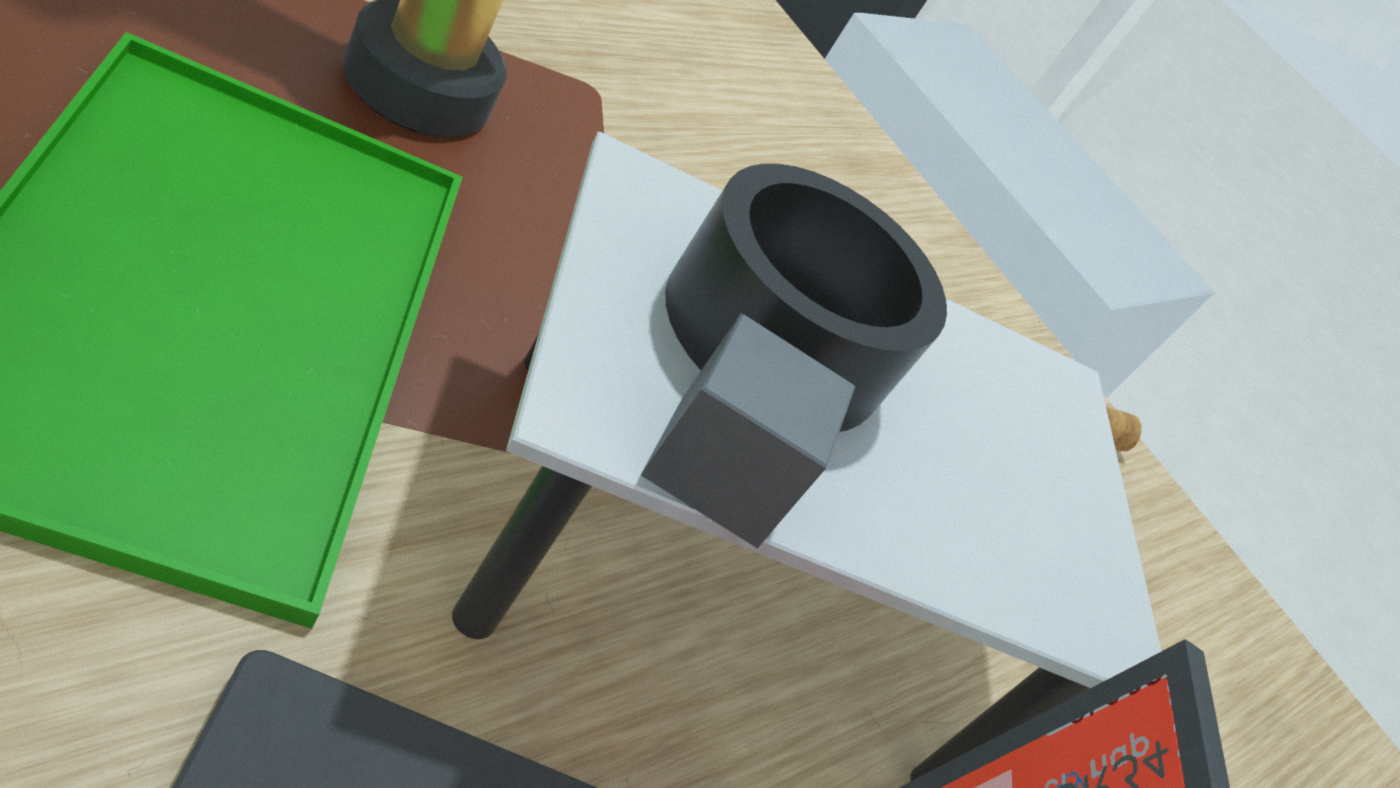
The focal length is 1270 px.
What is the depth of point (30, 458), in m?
0.457
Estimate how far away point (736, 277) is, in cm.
45.1
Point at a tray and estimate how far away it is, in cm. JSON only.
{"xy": [204, 328], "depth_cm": 53.2}
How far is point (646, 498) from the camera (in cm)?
42.1
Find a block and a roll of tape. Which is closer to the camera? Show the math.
Block: at (751, 432), depth ≈ 39.7 cm
Roll of tape: at (823, 265), depth ≈ 52.8 cm
Depths: 39.7 < 52.8
Closer to the camera: block
